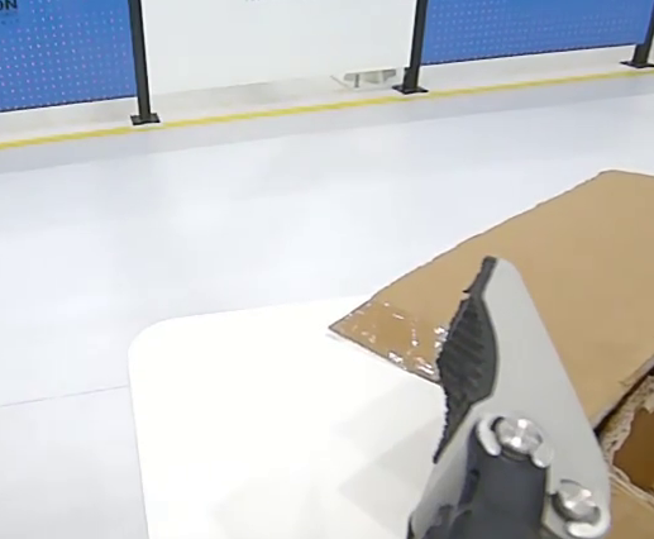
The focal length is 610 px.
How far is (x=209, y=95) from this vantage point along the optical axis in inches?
120.20

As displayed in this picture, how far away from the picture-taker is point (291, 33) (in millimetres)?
2878

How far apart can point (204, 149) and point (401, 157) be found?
0.801 m

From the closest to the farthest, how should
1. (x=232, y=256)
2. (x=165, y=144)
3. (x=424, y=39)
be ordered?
1. (x=232, y=256)
2. (x=165, y=144)
3. (x=424, y=39)

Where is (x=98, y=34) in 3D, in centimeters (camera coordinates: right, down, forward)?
(-99.9, -105.8, 251.7)

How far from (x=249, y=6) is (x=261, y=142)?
26.73 inches

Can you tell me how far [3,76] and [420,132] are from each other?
6.176ft

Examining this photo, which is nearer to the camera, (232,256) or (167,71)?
(232,256)

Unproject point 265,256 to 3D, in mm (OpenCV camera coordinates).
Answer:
(-187, -40, 1889)

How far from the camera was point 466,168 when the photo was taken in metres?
2.503

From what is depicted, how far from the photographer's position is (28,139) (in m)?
2.518

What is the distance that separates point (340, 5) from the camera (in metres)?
2.905

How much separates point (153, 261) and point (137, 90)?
124.4cm

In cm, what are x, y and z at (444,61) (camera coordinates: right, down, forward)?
(59.6, -106.6, 327.0)

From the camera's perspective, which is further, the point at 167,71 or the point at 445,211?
the point at 167,71

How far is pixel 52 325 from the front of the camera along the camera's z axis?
5.021 feet

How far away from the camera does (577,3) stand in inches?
134.26

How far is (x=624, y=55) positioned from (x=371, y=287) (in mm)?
2903

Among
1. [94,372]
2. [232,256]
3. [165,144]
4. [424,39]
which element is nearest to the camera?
[94,372]

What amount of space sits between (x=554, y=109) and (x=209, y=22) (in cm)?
166.9

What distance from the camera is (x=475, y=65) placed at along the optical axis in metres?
3.651

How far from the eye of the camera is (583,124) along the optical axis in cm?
296.6

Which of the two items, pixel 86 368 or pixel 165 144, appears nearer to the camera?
pixel 86 368
